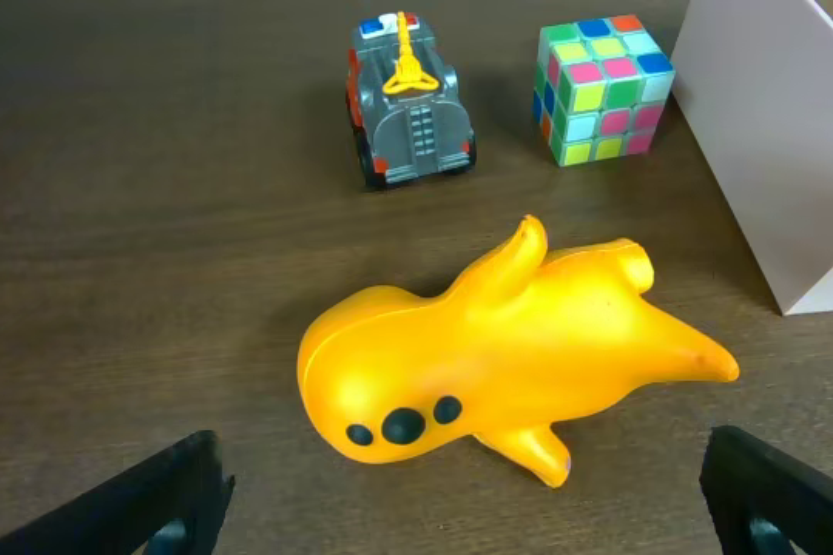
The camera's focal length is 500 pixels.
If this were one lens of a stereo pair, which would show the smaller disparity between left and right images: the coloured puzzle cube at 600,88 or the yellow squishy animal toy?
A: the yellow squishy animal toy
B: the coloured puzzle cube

B: the coloured puzzle cube

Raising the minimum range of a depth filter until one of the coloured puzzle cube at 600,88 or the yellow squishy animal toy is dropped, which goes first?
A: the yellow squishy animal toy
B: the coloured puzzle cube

A: the yellow squishy animal toy

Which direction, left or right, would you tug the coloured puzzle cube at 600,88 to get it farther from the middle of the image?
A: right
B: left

A: right

